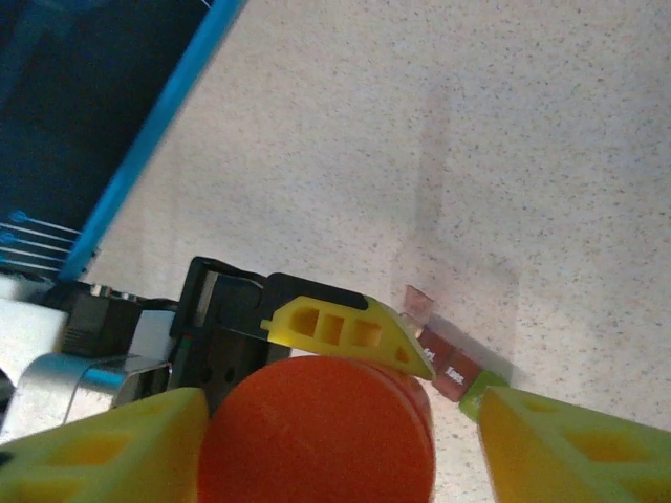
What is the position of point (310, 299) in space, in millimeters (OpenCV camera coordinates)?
(-10, 16, 152)

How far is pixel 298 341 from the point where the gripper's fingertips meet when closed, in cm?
5.9

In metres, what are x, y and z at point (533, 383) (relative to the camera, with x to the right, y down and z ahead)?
(0.165, 0.107, 0.344)

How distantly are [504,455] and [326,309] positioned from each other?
0.08 metres

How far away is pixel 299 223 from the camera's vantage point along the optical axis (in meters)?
0.48

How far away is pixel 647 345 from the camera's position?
31.6 cm

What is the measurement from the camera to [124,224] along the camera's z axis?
2.039 ft

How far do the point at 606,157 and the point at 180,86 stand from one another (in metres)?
0.60

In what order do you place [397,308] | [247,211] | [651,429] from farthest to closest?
[247,211] → [397,308] → [651,429]

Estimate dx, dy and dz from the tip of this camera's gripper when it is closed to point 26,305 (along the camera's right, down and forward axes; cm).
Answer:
(-8.2, -2.2, 1.2)

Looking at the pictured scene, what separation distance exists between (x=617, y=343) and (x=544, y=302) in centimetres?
6.0

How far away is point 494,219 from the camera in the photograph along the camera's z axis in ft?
1.27

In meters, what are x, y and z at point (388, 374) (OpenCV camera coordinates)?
(0.014, 0.032, 0.111)

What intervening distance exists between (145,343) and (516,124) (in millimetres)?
385

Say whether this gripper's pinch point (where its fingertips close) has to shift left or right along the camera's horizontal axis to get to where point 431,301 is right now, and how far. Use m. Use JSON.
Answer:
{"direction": "right", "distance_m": 0.078}

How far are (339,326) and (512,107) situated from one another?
1.150 ft

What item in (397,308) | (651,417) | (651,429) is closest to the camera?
(651,429)

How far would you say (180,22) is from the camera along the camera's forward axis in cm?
64.4

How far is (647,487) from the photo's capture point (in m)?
0.06

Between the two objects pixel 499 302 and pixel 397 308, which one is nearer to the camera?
pixel 499 302

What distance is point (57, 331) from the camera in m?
0.10

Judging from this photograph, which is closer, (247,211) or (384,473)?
(384,473)

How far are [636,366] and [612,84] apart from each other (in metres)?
0.25

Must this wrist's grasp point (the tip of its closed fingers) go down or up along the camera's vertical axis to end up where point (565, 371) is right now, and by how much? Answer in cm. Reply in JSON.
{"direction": "down", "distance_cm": 6.1}

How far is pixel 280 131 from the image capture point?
1.732ft

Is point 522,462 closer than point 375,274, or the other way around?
point 522,462

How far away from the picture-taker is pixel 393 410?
0.09m
